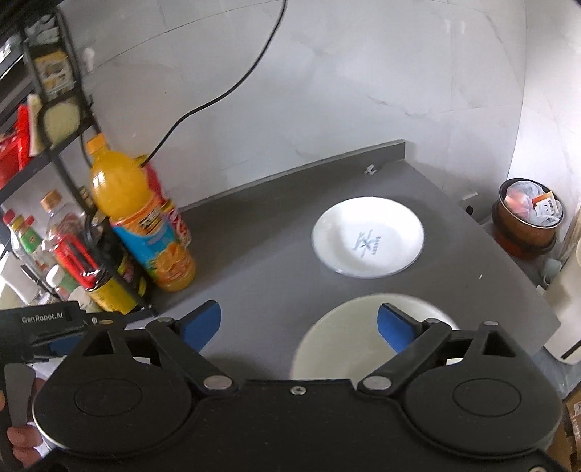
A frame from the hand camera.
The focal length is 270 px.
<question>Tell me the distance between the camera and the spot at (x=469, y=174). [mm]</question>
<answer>724</answer>
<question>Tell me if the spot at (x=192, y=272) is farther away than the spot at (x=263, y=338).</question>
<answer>Yep.</answer>
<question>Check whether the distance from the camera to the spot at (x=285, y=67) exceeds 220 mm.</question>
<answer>Yep.</answer>
